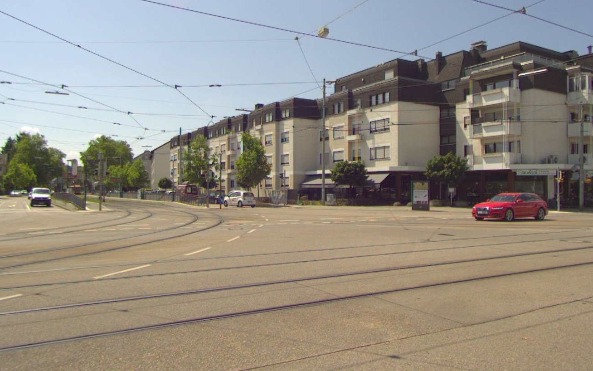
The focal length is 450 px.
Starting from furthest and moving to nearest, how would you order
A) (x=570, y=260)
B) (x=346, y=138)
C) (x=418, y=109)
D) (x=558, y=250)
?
(x=346, y=138), (x=418, y=109), (x=558, y=250), (x=570, y=260)

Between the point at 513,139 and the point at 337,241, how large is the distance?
33742 millimetres

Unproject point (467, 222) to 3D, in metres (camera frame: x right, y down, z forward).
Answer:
(7.72, 1.58, 20.93)

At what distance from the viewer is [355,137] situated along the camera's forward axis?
1950 inches

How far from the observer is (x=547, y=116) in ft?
138

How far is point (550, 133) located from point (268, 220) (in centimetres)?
3292

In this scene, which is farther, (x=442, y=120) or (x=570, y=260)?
(x=442, y=120)

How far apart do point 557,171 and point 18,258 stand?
130ft

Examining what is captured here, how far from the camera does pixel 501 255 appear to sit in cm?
1062

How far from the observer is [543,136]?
1635 inches

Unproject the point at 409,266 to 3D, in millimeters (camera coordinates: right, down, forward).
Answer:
(2201, 1523, 9023)

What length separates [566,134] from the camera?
43.7 metres

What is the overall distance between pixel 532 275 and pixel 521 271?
0.29 m

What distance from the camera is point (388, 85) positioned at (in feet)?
151

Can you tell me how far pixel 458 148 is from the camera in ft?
153

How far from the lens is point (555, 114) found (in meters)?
42.7

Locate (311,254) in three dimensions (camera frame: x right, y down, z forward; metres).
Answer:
(0.32, 1.53, 10.39)

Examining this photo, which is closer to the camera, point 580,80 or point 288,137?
point 580,80

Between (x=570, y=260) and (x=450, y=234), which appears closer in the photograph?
(x=570, y=260)

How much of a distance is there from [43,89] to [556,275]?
1328 inches

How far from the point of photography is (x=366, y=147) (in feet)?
161

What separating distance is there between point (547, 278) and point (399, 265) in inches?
97.8

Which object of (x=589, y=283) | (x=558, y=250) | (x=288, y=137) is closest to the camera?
(x=589, y=283)
